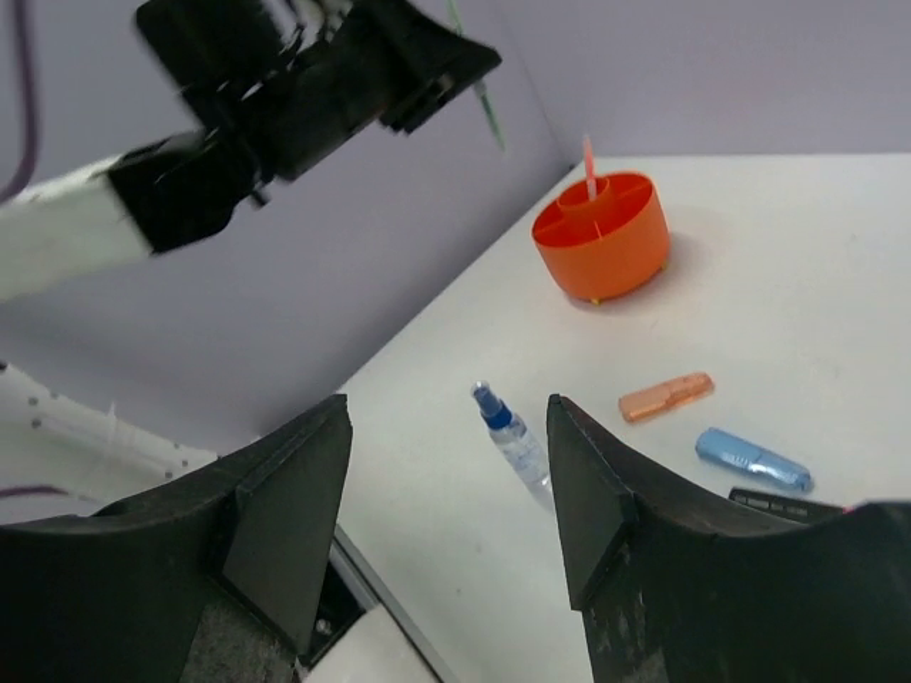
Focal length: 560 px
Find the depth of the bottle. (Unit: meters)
0.468
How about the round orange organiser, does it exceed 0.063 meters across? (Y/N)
Y.
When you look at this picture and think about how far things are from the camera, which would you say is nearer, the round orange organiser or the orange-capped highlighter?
orange-capped highlighter
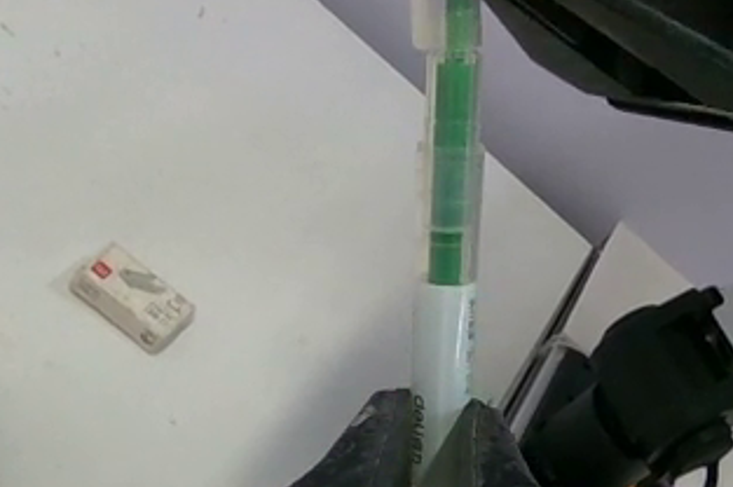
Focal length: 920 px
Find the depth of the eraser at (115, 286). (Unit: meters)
0.452
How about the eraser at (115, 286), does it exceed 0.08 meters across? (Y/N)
N.
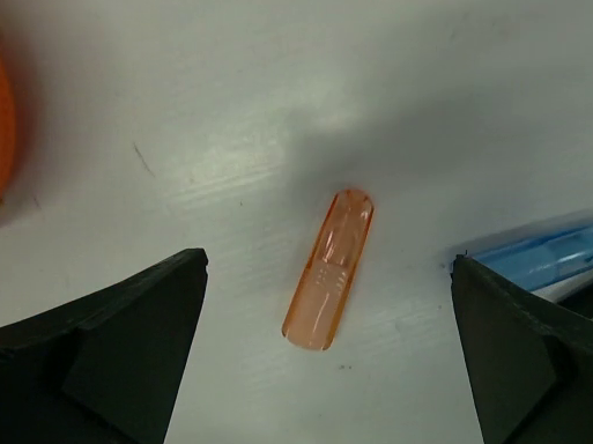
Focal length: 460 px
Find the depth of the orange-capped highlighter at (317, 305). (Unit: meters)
0.228
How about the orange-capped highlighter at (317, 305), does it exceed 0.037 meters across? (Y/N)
N.
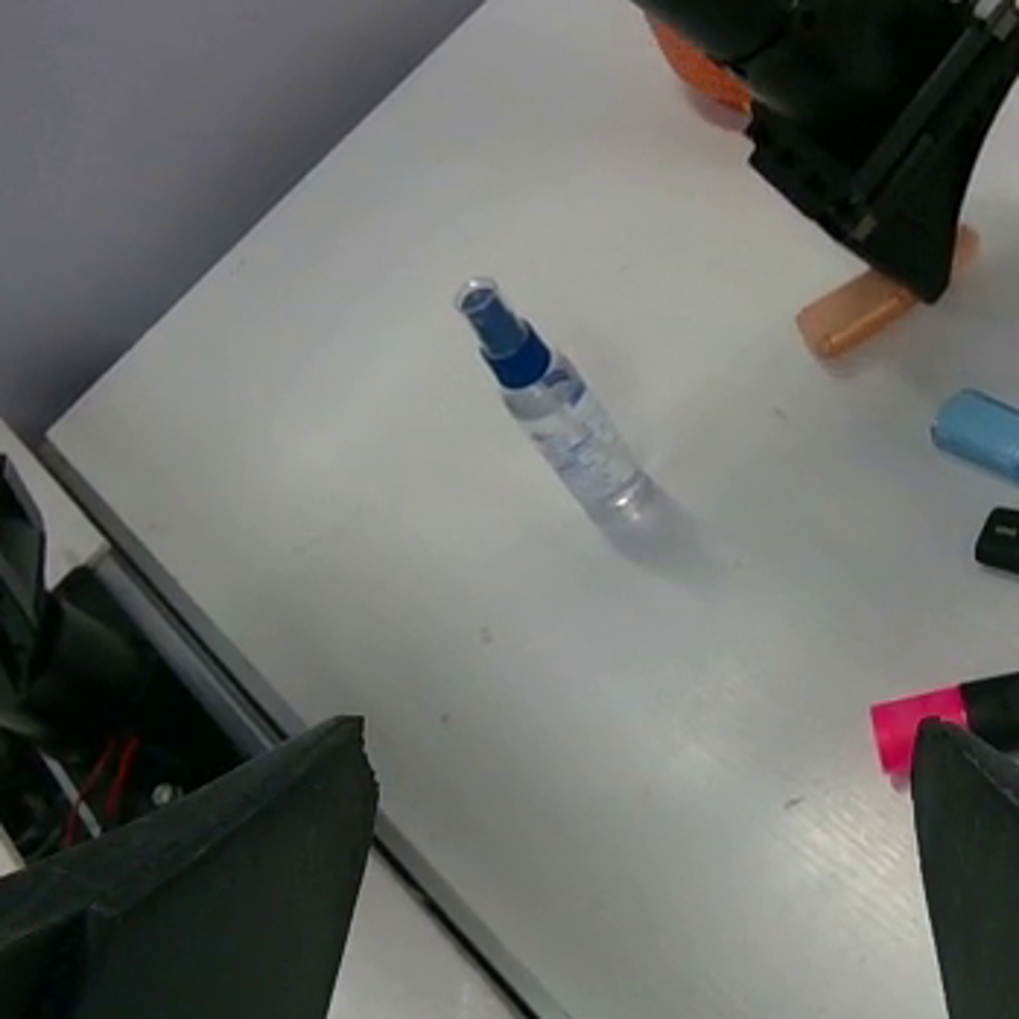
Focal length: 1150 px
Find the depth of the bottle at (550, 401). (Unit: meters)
0.442
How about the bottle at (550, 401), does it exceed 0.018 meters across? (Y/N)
Y.
